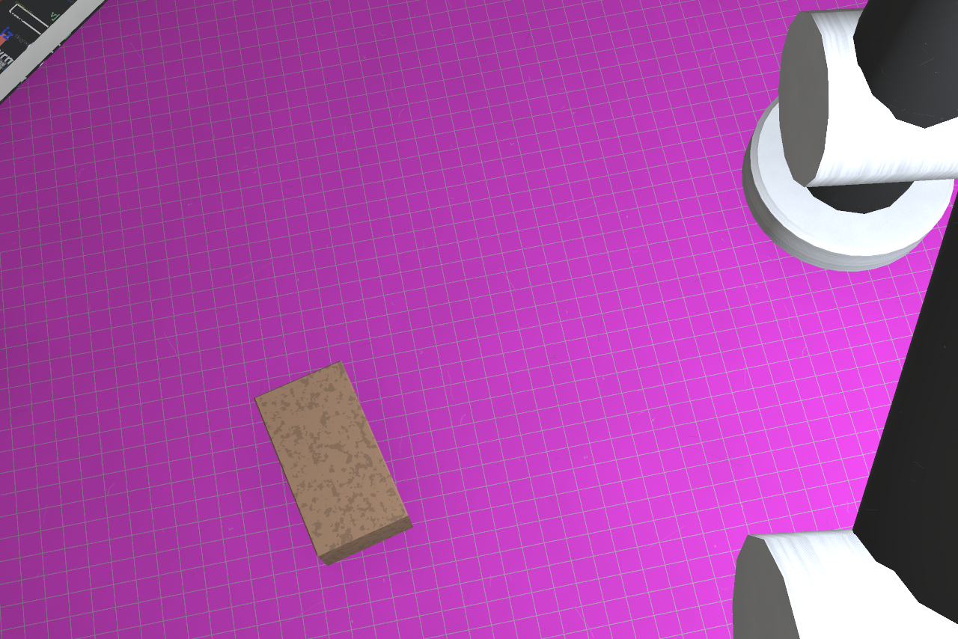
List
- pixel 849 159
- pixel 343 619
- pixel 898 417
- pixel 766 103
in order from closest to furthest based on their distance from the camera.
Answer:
pixel 898 417 → pixel 849 159 → pixel 343 619 → pixel 766 103

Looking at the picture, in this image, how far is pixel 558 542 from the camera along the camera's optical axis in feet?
2.269

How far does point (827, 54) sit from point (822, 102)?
2.6cm

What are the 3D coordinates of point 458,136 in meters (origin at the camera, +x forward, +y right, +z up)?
(0.784, -0.014, 0.126)

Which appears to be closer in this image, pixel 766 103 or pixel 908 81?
pixel 908 81

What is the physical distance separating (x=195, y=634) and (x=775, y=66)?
540 mm

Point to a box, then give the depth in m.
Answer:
[332, 464], 0.665 m

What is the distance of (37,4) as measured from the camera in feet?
2.613

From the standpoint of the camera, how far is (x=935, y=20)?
0.537 metres

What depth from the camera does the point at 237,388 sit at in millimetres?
727

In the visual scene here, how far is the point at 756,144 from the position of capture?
2.431 ft

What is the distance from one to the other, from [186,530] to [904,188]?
19.27 inches

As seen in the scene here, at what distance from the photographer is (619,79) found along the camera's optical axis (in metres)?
0.797

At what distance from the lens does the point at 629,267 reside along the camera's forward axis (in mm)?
750

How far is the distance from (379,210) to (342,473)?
0.194 m

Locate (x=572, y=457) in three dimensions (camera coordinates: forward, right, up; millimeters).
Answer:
(709, 58, -86)

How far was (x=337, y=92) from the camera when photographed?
2.615 ft

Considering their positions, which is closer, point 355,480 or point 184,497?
point 355,480
